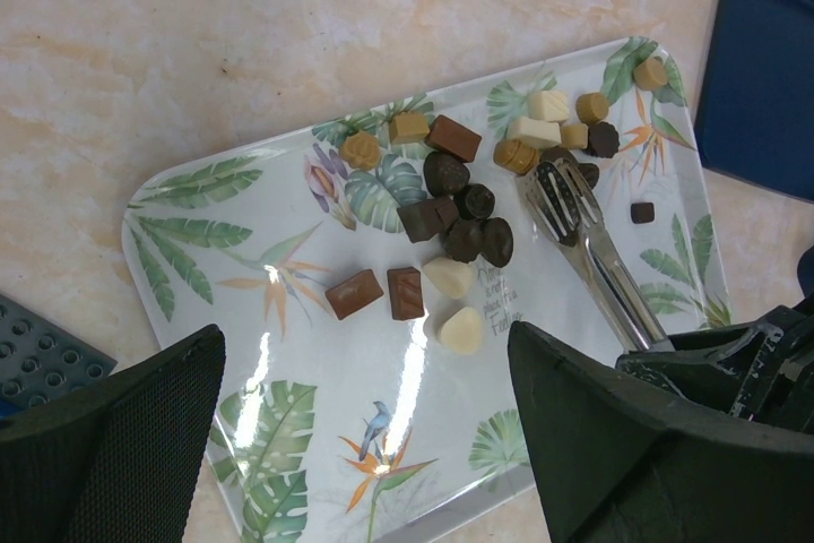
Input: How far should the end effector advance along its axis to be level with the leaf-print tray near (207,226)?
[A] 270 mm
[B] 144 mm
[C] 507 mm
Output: B
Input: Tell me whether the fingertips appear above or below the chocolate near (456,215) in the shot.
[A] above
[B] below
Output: B
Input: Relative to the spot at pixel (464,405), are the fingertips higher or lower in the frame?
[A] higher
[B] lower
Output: A
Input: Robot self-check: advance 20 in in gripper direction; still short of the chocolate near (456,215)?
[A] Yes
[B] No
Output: B
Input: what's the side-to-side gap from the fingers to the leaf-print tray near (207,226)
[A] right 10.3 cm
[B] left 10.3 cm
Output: B
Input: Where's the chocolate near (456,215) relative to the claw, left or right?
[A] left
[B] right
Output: B
